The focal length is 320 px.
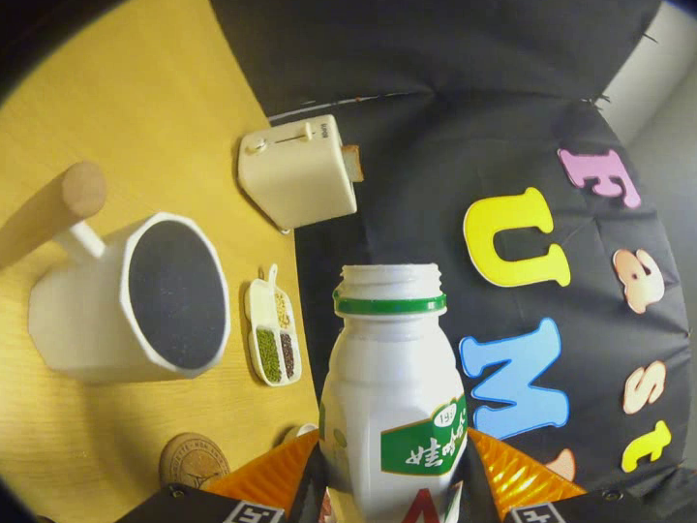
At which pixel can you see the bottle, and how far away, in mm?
(393, 412), 87 mm

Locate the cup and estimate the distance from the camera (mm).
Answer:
(126, 300), 87 mm

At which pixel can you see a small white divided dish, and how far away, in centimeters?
(273, 329), 44.6 centimeters

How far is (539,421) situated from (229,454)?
73.0 centimetres

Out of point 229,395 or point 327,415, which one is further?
point 229,395

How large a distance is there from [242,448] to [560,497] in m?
0.312

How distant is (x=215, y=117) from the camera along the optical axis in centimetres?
43.3

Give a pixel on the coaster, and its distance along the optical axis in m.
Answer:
[193,460], 0.183 m

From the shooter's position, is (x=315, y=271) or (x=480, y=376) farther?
(x=315, y=271)

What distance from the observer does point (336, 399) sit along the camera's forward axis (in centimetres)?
9.7

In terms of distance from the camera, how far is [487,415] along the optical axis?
617 mm

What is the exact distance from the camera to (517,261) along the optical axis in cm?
74.3

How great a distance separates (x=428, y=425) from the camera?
0.279 ft

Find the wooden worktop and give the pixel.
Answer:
(93, 93)

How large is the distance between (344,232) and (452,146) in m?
0.466

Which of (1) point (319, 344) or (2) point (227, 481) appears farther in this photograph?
(1) point (319, 344)

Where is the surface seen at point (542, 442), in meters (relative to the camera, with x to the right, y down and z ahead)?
(0.480, 0.513, 0.564)

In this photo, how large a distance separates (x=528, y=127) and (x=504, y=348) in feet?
2.872

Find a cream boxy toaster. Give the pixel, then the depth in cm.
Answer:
[299,170], 47.0 cm

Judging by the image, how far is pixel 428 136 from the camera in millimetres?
924

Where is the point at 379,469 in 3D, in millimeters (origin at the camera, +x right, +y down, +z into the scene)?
(8, 78, 83)

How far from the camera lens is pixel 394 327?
9.6cm

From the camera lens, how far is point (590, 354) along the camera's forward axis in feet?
2.042
